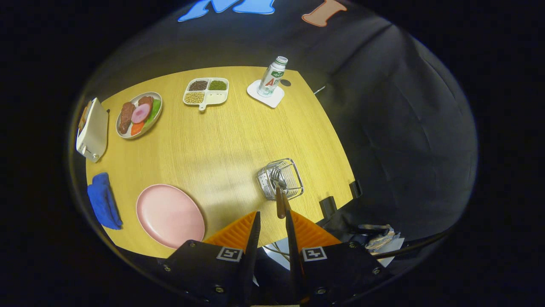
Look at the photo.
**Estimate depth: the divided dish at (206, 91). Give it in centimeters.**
Depth: 41.4 centimeters.

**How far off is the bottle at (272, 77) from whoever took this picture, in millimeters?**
Estimated at 404 millimeters.

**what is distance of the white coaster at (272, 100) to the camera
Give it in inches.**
Somewhere near 20.1 inches.

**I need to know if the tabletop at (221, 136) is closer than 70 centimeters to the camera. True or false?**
True

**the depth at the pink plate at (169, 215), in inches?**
It's about 10.2 inches away.

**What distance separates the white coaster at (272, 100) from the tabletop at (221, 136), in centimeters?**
Best guess: 26.4 centimeters.

